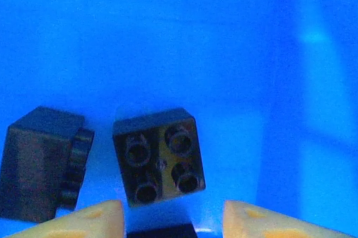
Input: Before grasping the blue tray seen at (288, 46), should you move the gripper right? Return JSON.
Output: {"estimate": true}
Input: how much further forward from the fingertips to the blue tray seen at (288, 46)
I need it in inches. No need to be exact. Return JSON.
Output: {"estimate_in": 2}
